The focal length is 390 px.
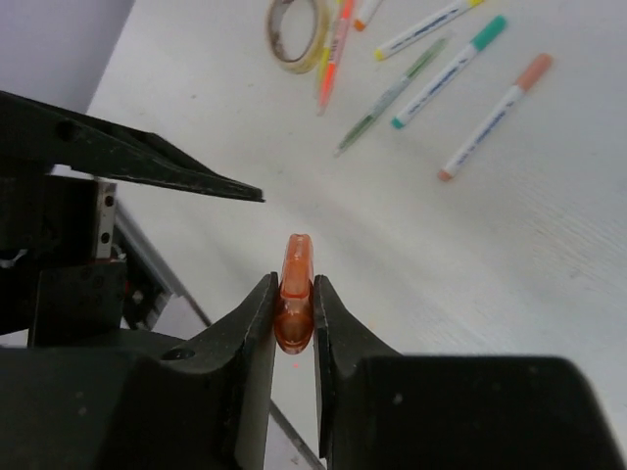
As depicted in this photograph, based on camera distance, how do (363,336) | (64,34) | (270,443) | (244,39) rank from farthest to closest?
1. (64,34)
2. (244,39)
3. (270,443)
4. (363,336)

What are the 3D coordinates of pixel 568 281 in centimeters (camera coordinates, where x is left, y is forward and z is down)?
(-19.2, 28.7, 3.1)

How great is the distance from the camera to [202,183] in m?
0.166

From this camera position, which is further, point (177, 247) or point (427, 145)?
point (177, 247)

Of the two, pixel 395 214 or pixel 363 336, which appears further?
pixel 395 214

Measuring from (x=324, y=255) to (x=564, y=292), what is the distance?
0.700 ft

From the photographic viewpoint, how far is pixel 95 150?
14.8 cm

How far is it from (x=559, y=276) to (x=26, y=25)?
79.5cm

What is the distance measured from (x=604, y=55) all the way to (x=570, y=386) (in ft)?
1.163

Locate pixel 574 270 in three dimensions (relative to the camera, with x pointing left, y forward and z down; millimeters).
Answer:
(-196, 285, 23)

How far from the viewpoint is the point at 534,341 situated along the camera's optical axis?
296 millimetres

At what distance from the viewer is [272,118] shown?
453 mm

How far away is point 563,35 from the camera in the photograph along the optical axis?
0.985 ft

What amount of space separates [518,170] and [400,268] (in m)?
0.129

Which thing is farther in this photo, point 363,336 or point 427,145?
point 427,145

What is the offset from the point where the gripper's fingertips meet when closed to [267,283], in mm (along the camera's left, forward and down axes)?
(9, -19, -2)

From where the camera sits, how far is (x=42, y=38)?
0.616 meters

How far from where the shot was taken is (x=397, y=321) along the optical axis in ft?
1.165

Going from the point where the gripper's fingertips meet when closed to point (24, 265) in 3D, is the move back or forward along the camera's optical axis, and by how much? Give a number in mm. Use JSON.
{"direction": "forward", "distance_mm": 24}

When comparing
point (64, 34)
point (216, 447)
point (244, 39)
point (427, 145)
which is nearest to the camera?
point (216, 447)

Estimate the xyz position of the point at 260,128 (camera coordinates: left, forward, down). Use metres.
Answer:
(0.065, 0.463, -0.135)

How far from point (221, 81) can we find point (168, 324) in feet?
1.099

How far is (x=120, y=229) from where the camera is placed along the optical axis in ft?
1.921

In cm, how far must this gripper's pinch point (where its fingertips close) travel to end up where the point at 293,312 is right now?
2.5

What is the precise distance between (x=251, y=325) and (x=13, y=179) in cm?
12.9

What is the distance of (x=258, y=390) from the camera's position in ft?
0.277

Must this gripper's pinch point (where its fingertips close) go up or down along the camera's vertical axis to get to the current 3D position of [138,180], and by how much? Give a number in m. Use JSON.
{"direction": "up", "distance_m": 0.042}
